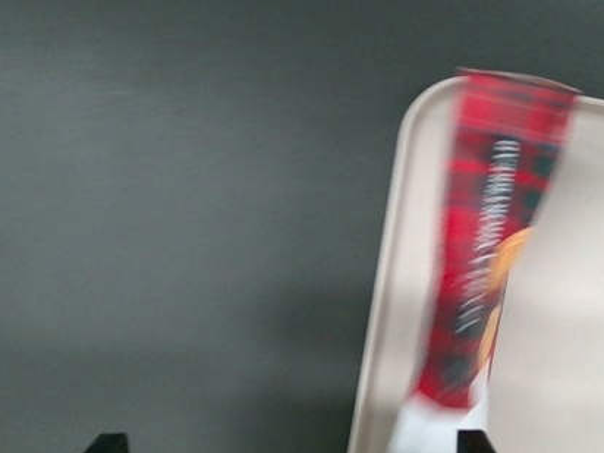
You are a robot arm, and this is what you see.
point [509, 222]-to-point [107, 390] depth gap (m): 0.059
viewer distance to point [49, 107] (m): 0.284
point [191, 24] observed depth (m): 0.285
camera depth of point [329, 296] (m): 0.291
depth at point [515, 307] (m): 0.293
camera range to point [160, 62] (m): 0.285
